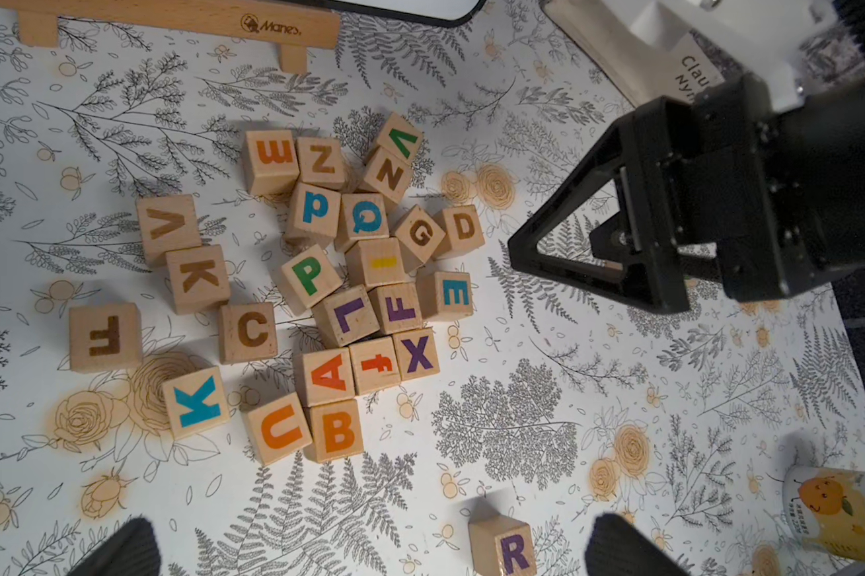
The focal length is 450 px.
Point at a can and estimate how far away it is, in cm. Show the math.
Pixel: (848, 509)
Edges: (842, 556), (863, 471)
Size in pixels = sqrt((863 - 842)^2 + (556 - 471)^2) = 88 px
Physical size: about 7.5 cm
Depth = focal length * physical size / size in pixels = 450 * 7.5 / 88 = 38.4 cm
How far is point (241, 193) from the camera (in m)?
0.301
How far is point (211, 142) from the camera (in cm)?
30.1
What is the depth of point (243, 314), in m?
0.255
